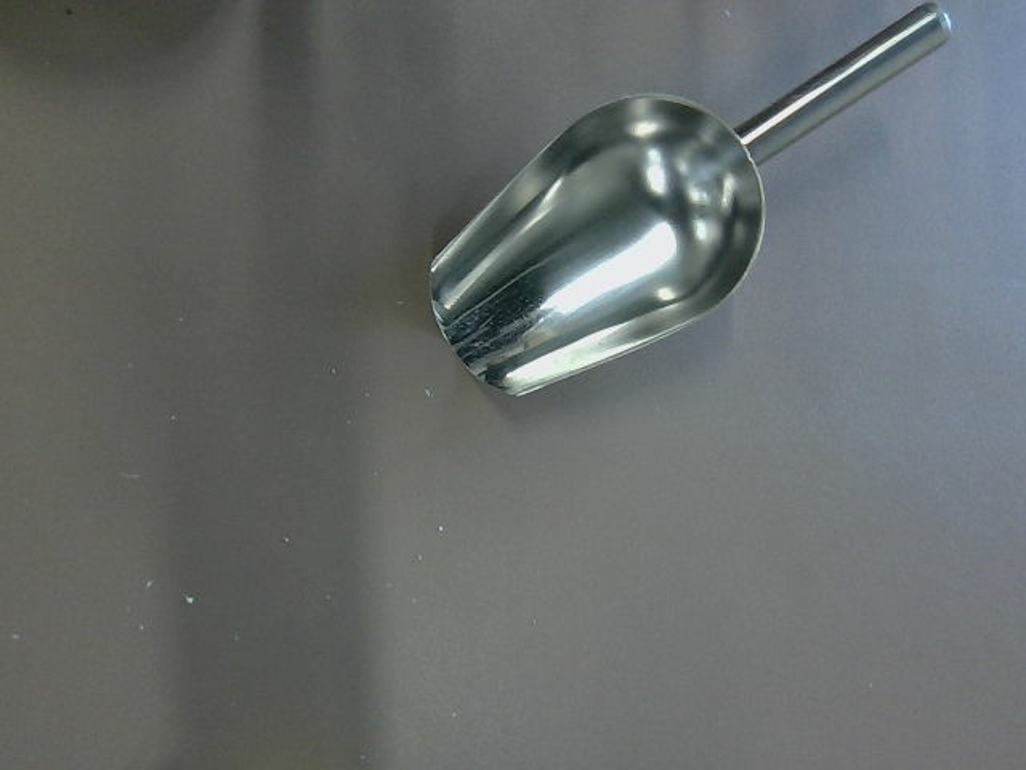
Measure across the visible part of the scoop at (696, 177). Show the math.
Actual size ≈ 8.1 cm
Edges: (639, 95), (753, 258)
Size in pixels = √((753 - 639)² + (258 - 95)²) = 199 px
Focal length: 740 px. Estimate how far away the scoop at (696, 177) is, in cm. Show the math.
Distance = focal length × actual size / size in pixels = 740 × 8.1 / 199 = 30.1 cm
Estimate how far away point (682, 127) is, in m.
0.305
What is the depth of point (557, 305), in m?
0.324
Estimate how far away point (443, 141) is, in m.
0.340
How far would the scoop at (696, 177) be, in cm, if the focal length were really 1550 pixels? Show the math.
Distance = focal length × actual size / size in pixels = 1550 × 8.1 / 199 = 63.1 cm
